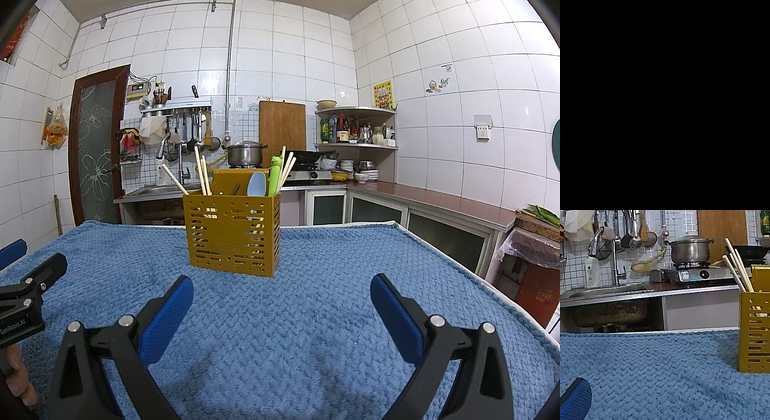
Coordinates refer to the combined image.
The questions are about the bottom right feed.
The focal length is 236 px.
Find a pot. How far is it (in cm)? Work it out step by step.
Location: (690, 250)
Edges: (688, 235), (689, 263)
Apparent size = sqrt((689 - 688)^2 + (263 - 235)^2) = 28 px
Real size: about 16.7 cm
Distance = focal length * real size / apparent size = 236 * 16.7 / 28 = 140.8 cm
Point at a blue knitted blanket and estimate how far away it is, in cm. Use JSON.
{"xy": [672, 413], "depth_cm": 27.0}
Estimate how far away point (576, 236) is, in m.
1.39
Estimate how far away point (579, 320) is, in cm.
118.2
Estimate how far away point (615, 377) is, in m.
0.36
